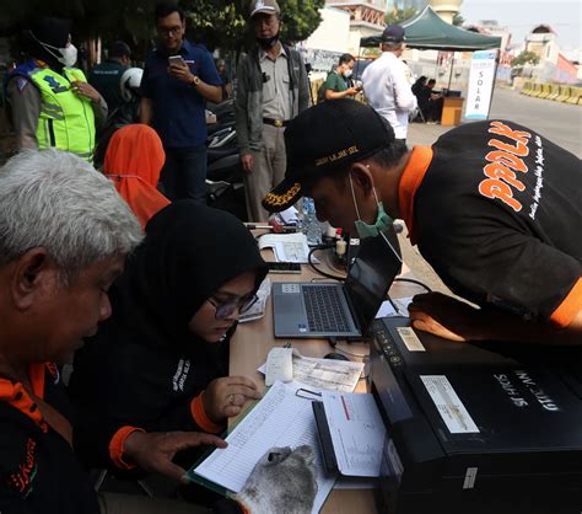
Query: Can you tell how far the paper slip at (324, 373) is from the camera?
A. 3.7 feet
B. 5.4 feet
Result: B. 5.4 feet
Query: How far into the scene is the spot at pixel (37, 256), counting from the camera?
A. 3.9 feet
B. 8.0 feet
Result: A. 3.9 feet
Query: Give me the range from the camera to the laptop at (339, 296).
A. 1.1 feet
B. 3.6 feet
C. 6.6 feet
D. 2.0 feet
Result: C. 6.6 feet
Query: Is the black cap at (327, 145) nearer than 7 feet to the camera or not?
A. Yes
B. No
Result: A. Yes
